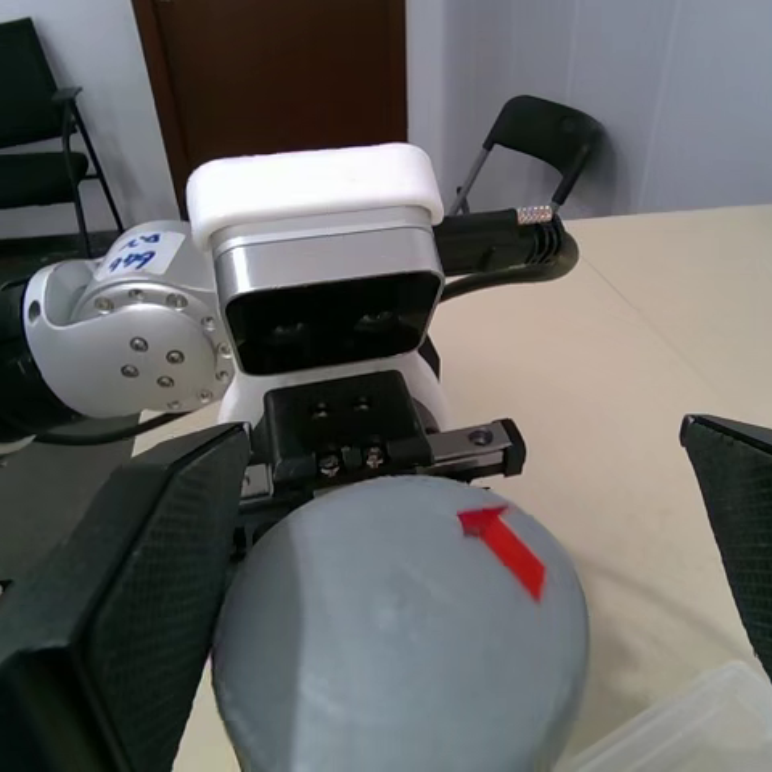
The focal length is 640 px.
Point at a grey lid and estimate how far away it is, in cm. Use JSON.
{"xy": [383, 647], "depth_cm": 7.2}
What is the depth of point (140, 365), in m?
0.214
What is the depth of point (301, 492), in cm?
13.6
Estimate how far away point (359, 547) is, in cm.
8.3
